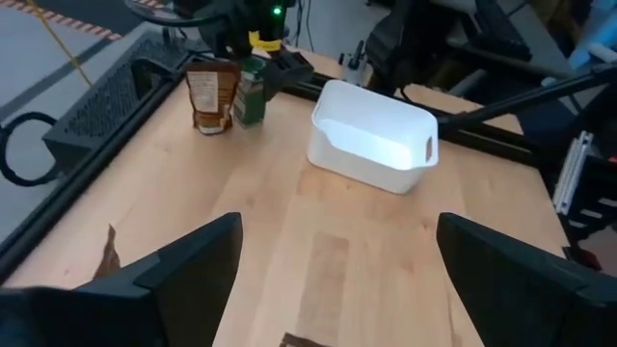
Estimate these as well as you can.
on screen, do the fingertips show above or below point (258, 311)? above
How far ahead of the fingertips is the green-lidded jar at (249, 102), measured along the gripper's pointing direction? about 16 in
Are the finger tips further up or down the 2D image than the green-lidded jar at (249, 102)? down
